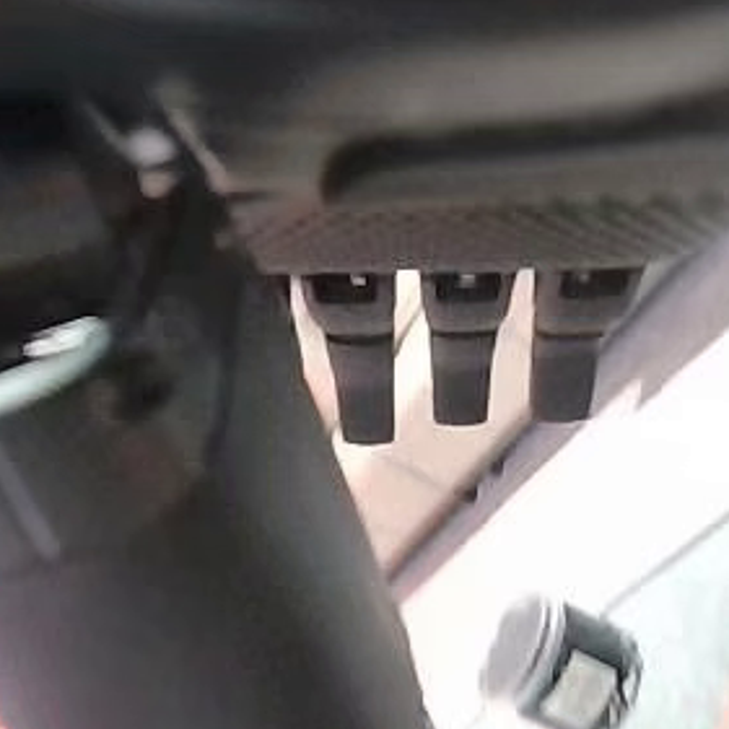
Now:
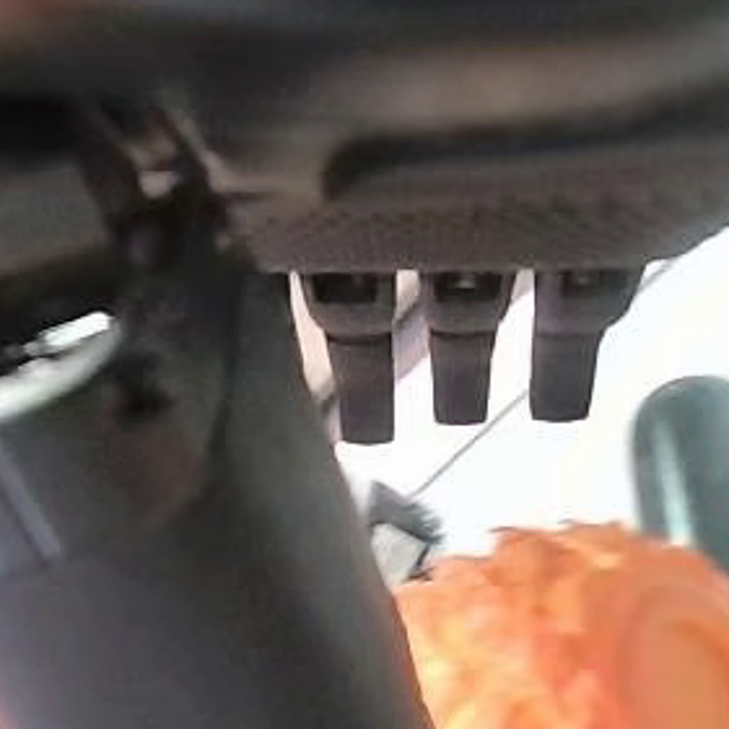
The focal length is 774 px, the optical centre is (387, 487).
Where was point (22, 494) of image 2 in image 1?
on the gripper
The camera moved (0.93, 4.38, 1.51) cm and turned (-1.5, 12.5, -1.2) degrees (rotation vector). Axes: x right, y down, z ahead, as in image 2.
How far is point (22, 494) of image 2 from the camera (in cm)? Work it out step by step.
In image 1: it moves with the camera, so can't triangulate
Depth by eye ≈ 4.4 cm
